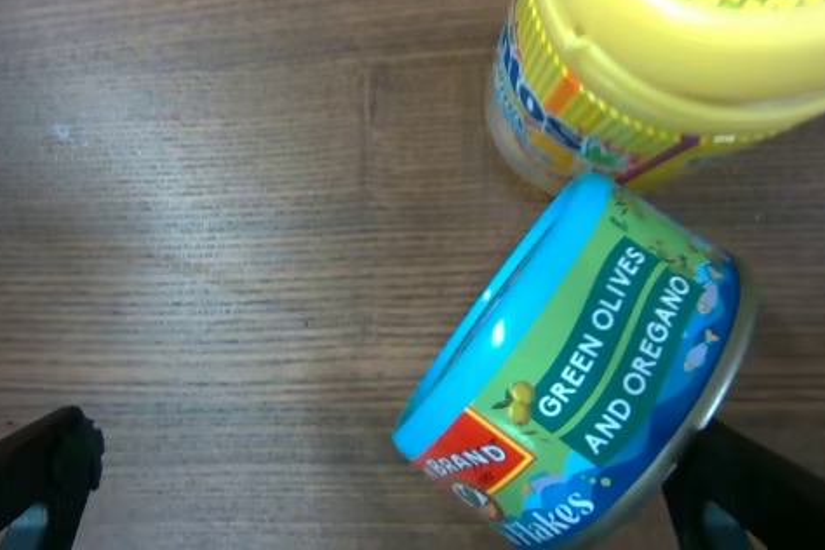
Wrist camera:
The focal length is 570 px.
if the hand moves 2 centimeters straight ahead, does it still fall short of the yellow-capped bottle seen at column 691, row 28 No.
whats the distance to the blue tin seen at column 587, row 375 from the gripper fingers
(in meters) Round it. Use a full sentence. From the fingertips, the distance to the blue tin seen at column 587, row 375 comes to 0.04 meters.
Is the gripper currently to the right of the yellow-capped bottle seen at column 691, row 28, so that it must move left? No.
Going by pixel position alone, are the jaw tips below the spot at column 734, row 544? No.
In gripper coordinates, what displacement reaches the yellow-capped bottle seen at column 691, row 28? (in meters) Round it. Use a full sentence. The hand-frame displacement from the fingertips to the yellow-capped bottle seen at column 691, row 28 is 0.04 meters to the right, 0.06 meters up and 0.01 meters forward.
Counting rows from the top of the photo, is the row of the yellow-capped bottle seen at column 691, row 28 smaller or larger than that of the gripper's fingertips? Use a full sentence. The row number is smaller for the yellow-capped bottle seen at column 691, row 28.
